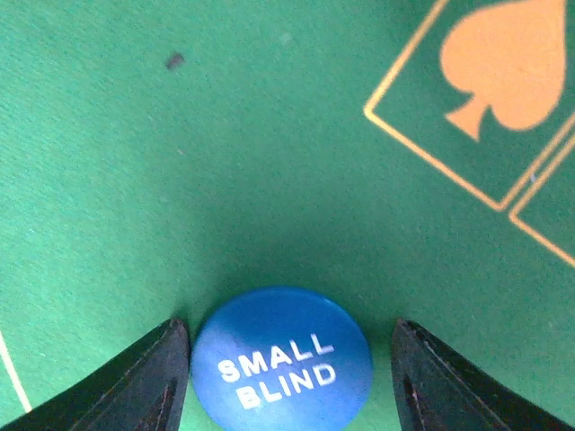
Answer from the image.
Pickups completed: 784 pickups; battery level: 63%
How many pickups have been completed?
784 pickups
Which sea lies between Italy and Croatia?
The Adriatic Sea
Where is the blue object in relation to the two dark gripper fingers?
Between them
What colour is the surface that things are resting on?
Green
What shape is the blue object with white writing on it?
Round
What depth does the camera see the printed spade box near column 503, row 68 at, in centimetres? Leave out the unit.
7.8
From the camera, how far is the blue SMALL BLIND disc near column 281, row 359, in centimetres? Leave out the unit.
9.1
